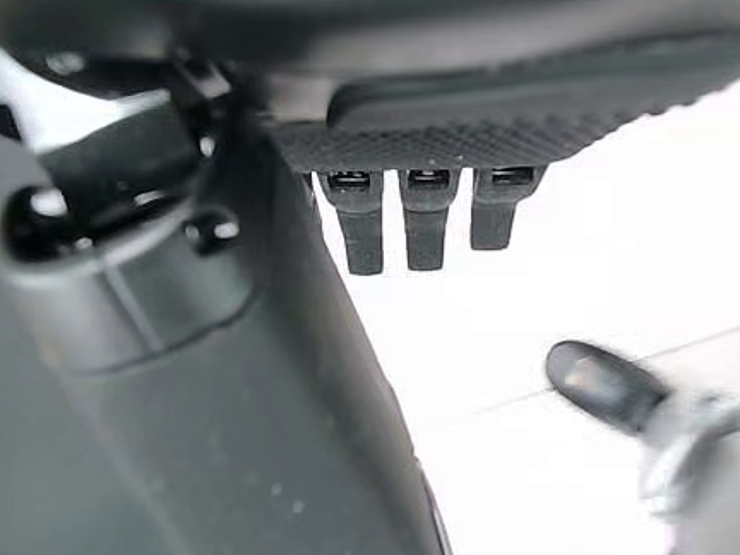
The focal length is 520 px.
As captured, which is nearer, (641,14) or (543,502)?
(641,14)

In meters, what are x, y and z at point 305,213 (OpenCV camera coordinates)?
(-0.009, -0.008, 0.069)

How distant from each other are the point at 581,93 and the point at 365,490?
0.06 metres

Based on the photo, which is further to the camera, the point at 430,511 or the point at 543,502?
the point at 543,502

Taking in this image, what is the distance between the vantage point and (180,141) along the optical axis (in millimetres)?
56

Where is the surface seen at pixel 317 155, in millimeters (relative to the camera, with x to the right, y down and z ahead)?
(-9, -20, 87)

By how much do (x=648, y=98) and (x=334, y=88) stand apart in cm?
4.0

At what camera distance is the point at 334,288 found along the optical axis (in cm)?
6.9

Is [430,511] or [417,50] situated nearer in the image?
[417,50]

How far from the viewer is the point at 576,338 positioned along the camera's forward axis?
1.686ft

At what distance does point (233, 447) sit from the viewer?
62 millimetres

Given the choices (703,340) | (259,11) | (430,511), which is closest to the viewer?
(259,11)

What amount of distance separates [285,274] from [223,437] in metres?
0.02

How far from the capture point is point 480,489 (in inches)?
20.68

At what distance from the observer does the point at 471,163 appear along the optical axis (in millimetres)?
93

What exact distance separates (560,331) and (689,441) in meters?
0.29

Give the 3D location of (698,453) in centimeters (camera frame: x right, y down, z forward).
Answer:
(14.4, 7.8, 22.5)

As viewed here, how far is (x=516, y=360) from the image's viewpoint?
1.741ft

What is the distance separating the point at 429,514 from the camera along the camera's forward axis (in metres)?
0.09

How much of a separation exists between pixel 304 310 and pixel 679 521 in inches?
8.71

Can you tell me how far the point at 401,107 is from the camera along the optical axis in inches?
2.73

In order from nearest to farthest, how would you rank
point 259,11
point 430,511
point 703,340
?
1. point 259,11
2. point 430,511
3. point 703,340
